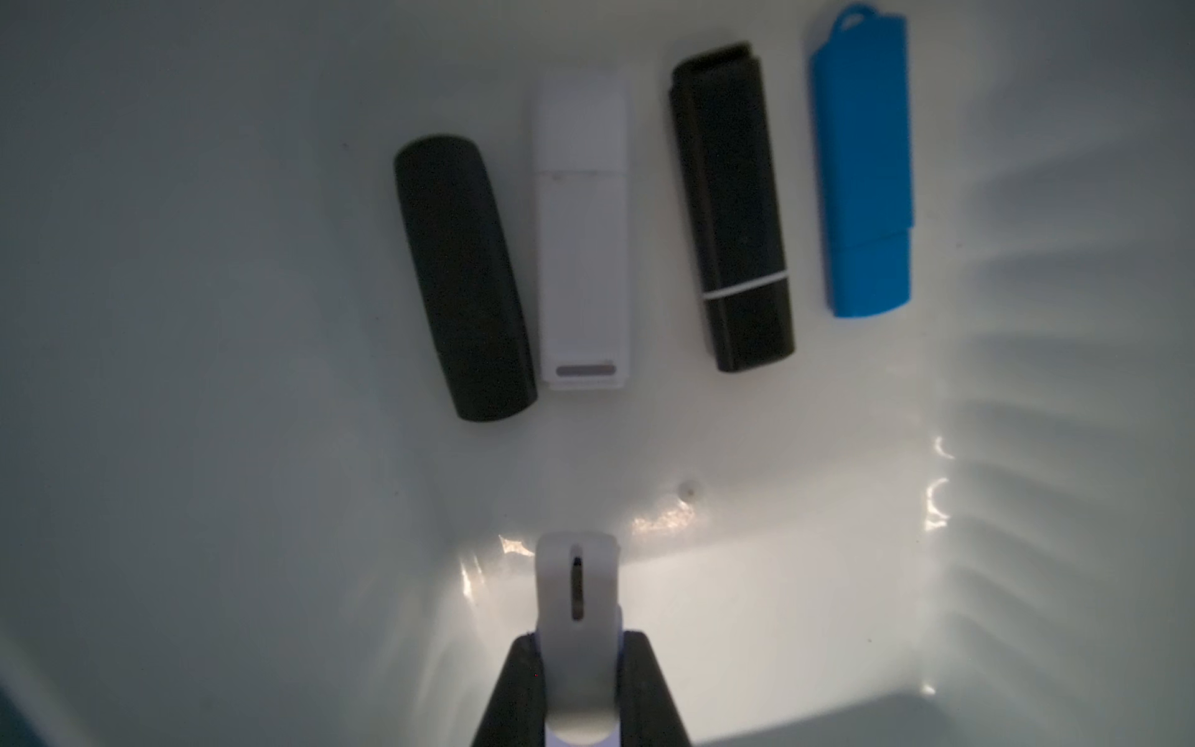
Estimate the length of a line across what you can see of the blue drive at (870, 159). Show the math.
Real size ≈ 1.8 cm
Edges: (819, 161), (910, 158)
Apparent size = √((910 − 819)² + (161 − 158)²) = 91 px
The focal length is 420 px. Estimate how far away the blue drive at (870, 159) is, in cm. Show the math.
Depth = focal length × real size / apparent size = 420 × 1.8 / 91 = 8.3 cm
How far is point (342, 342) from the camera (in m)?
0.093
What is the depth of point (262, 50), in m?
0.074
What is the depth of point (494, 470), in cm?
10.7
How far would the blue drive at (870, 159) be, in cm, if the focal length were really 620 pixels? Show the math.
Depth = focal length × real size / apparent size = 620 × 1.8 / 91 = 12.3 cm
